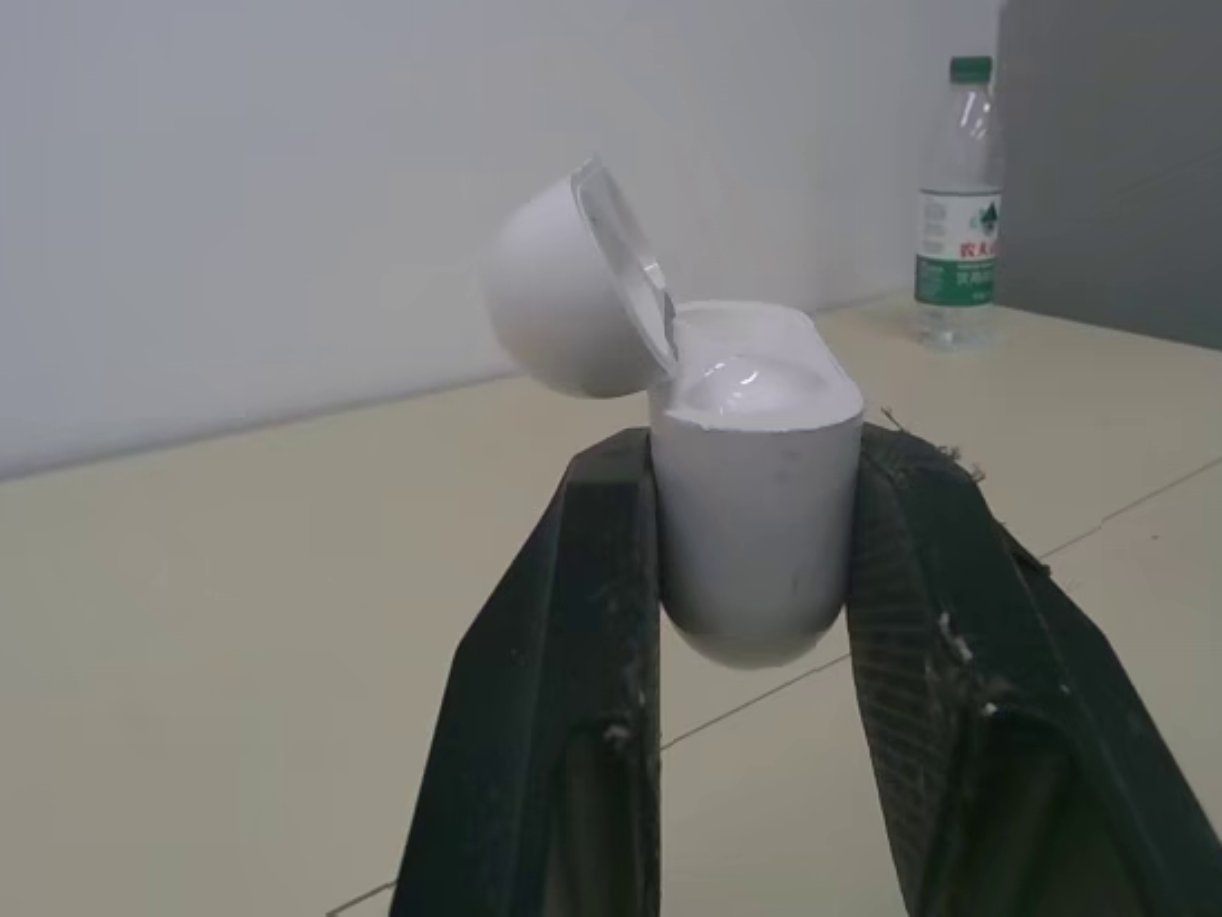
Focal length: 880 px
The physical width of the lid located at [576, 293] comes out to 1.7 centimeters.
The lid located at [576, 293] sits 7.5 centimeters from the camera.
